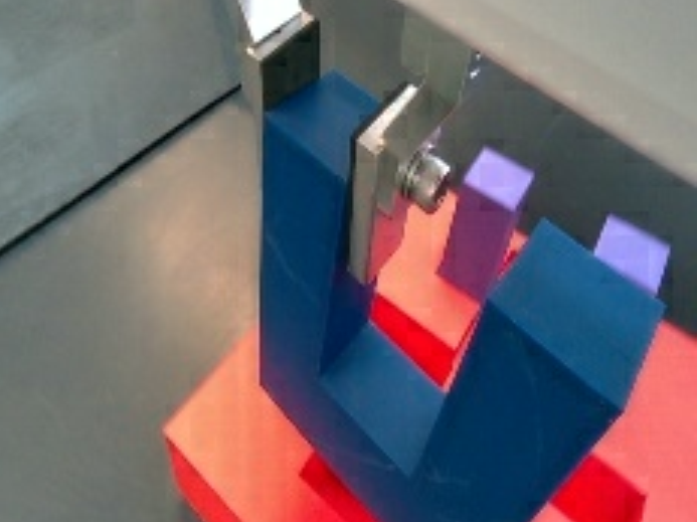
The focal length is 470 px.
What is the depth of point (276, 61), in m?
0.127
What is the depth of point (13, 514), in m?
0.262
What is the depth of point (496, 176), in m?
0.258
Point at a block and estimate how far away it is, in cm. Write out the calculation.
Pixel: (493, 197)
Opposite edges: (457, 215), (511, 234)
Apparent size = √((511 − 457)² + (234 − 215)²) = 57 px
Actual size ≈ 3.0 cm
Depth = focal length × actual size / apparent size = 470 × 3.0 / 57 = 24.7 cm
